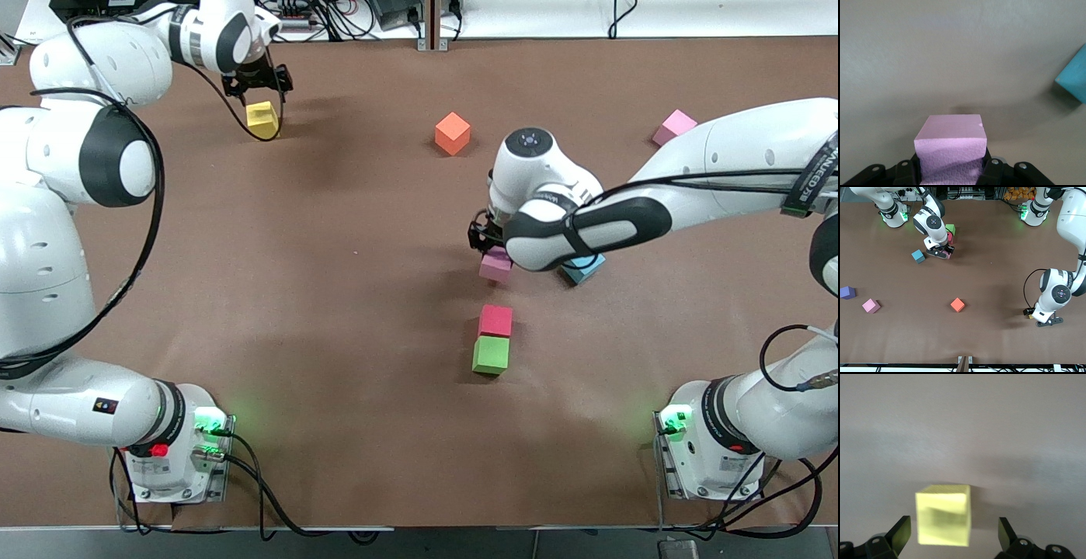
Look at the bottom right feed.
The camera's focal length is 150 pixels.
> How far does the TCP still need to travel forward to reach the level of the yellow block at pixel (944, 517)? Answer in cm.
Roughly 0.8 cm.
> Q: lateral offset of the yellow block at pixel (944, 517) from the end effector's fingertips. Answer in cm.
Left: 1.3 cm.
> How much should the hand move up or down, in its own frame, to line up with the yellow block at pixel (944, 517)? Answer in cm.
Up: 0.5 cm.
